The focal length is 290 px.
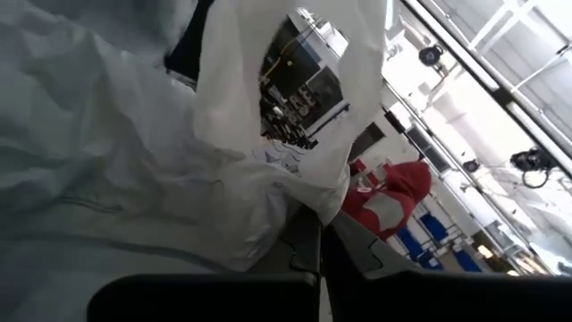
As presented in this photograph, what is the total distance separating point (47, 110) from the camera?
0.115m

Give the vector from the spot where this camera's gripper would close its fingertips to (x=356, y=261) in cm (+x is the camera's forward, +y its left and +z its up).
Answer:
(-4.6, -0.4, -0.3)

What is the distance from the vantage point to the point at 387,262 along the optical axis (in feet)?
0.201

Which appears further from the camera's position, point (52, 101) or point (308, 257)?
point (52, 101)

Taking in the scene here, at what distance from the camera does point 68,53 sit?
0.113m

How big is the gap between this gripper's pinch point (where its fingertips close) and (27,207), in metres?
0.110

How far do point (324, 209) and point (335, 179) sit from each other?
0.033 feet

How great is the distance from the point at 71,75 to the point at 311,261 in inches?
4.77

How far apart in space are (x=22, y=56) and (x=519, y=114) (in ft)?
8.725

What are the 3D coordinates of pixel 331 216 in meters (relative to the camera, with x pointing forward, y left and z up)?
(0.088, -0.013, -0.017)

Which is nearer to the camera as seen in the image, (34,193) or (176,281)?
(176,281)

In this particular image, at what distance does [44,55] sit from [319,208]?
0.119 metres

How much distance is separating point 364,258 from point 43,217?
12.4 centimetres

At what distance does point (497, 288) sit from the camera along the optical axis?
3.5cm

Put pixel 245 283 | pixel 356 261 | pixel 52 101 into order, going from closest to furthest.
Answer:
pixel 245 283 < pixel 356 261 < pixel 52 101

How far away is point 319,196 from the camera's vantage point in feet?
0.308

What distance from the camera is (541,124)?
2.056 m

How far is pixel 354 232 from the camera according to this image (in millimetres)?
77

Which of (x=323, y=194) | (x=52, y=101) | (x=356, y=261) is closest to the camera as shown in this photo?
(x=356, y=261)

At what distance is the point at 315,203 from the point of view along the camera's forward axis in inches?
3.78

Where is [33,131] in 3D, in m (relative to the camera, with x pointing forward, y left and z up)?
(0.110, 0.097, 0.012)

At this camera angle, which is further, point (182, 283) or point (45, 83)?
point (45, 83)

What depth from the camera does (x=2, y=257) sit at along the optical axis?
10.4 centimetres

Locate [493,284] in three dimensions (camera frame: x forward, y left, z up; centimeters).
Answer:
(3.5, -2.5, -1.5)
